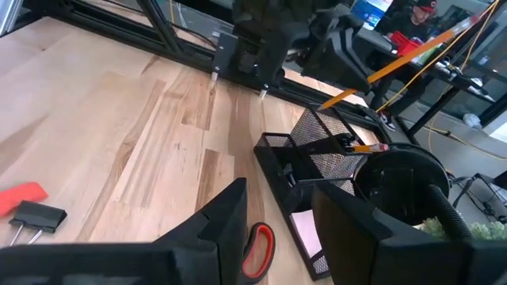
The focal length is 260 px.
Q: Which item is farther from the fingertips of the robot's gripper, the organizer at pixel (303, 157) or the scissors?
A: organizer
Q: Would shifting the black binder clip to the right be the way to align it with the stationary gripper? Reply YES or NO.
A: YES
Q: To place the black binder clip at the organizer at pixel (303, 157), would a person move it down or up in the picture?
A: up
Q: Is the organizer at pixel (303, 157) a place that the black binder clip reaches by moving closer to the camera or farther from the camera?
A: farther
